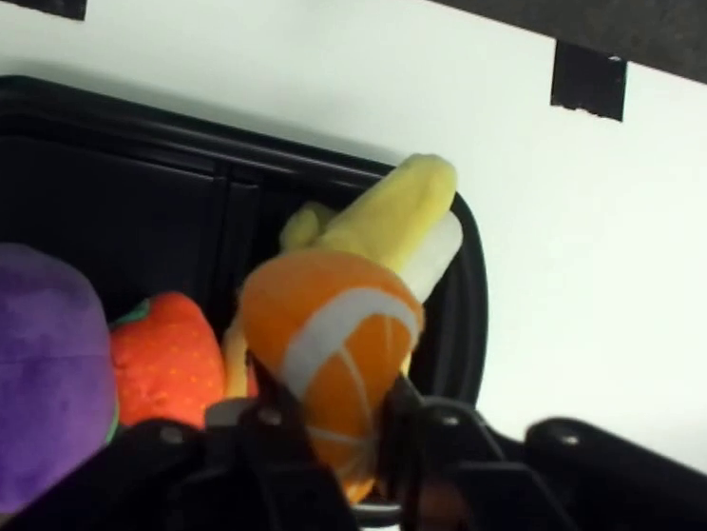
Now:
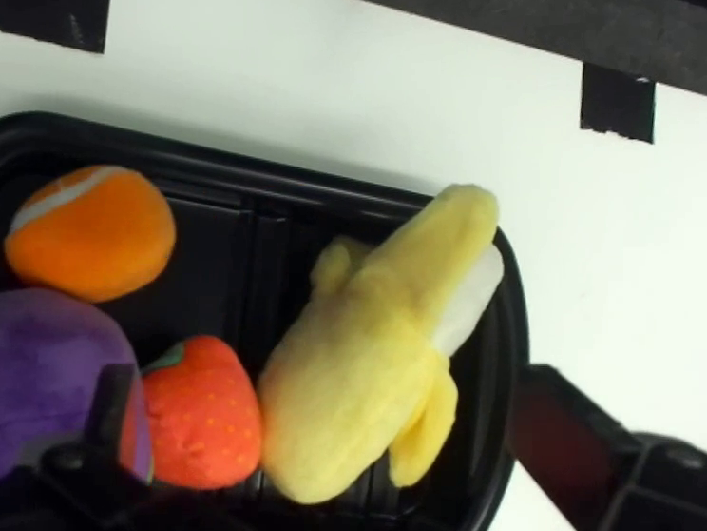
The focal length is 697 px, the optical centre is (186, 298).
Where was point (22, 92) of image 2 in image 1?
[4, 56]
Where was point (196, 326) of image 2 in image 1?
[163, 284]
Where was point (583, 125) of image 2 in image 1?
[554, 101]
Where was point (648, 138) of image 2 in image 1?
[618, 116]
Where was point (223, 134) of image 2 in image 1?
[200, 102]
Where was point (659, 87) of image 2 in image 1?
[632, 66]
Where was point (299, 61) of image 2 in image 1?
[276, 32]
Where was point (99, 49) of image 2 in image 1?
[80, 16]
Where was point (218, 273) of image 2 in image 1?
[190, 236]
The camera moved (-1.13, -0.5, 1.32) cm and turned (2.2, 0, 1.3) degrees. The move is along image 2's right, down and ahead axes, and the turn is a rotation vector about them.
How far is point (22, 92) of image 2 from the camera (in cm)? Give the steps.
In image 1: (4, 56)
Lens distortion: small
With the camera's turn undone = (4, 56) rotated by (-2.2, 0, -1.3) degrees = (1, 90)
Parallax in x = 1 - 22 = -21 px
Pixels from centre = 1 - 186 = -185 px
Depth = (focal length × move right - pixels from centre × move ahead) / parallax = (697 × (-1.13) - (-185) × 1.32) / (-21) = (-787.61 - (-244.2)) / (-21) = -543.41 / (-21) = 25.9 cm
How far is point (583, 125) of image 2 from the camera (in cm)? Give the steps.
In image 1: (554, 101)
Lens distortion: small
With the camera's turn undone = (554, 101) rotated by (-2.2, 0, -1.3) degrees = (546, 121)
Parallax in x = 546 - 583 = -37 px
Pixels from centre = 546 - 186 = 360 px
Depth = (focal length × move right - pixels from centre × move ahead) / parallax = (697 × (-1.13) - 360 × 1.32) / (-37) = (-787.61 - 475.2) / (-37) = -1262.81 / (-37) = 34.1 cm
